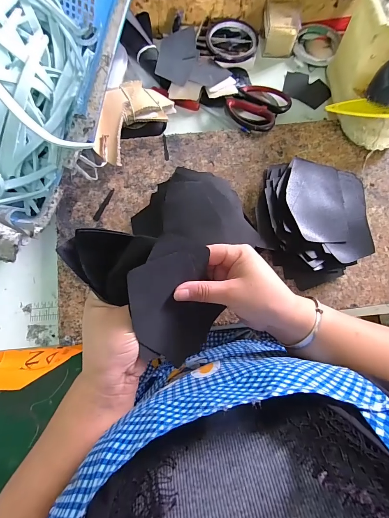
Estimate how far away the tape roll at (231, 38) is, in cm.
48.4
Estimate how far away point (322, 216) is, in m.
0.35
